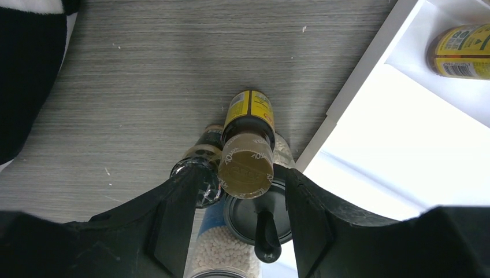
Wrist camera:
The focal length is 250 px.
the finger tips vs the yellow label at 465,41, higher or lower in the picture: Lower.
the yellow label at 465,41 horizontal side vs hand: Right.
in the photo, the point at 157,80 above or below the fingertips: Above.
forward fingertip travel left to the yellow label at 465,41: 10.4 cm.
